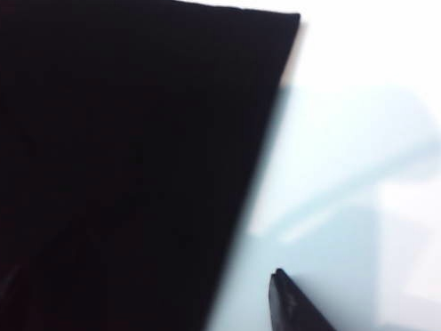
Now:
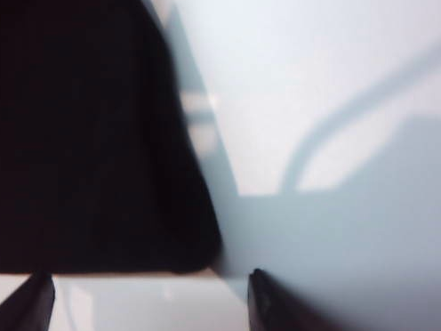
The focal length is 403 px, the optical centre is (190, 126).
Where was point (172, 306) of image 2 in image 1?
out of view
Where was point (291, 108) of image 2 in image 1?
out of view
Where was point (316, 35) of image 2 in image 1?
out of view
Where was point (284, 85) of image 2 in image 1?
out of view
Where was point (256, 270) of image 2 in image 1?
on the gripper
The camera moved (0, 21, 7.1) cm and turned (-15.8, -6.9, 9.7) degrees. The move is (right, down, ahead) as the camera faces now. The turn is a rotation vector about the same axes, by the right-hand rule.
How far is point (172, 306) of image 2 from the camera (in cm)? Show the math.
Same point in image 1: out of view, so can't triangulate
Depth by eye ~ 13.0 cm
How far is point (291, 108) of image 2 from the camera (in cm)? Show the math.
Same point in image 1: out of view, so can't triangulate
Depth by eye ~ 9.4 cm
